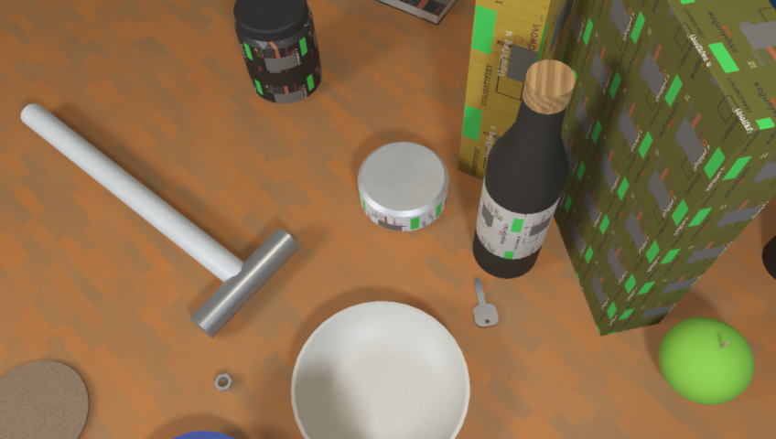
Distance of the key seen at (483, 308) from camera < 0.2 meters? Yes or no? -> No
Say the depth of the hammer seen at (173, 225). Roughly is fine. -> About 0.60 meters
whether the bottle seen at (524, 176) is farther from the viewer than the can seen at (403, 186)
Yes or no? -> No
How much distance lies between the key seen at (483, 308) and the hammer seen at (173, 225), point to point? Roughly is fine. -> About 0.29 meters
Is the surface at (492, 322) more than 0.3 meters from where the picture was taken? Yes or no? -> Yes
Which is farther from the spot the photo was taken from, the surface at (3, 398) or the surface at (220, 90)? -> The surface at (220, 90)
Distance of the surface at (581, 70) from the lens? Roughly is fine. -> About 0.49 meters
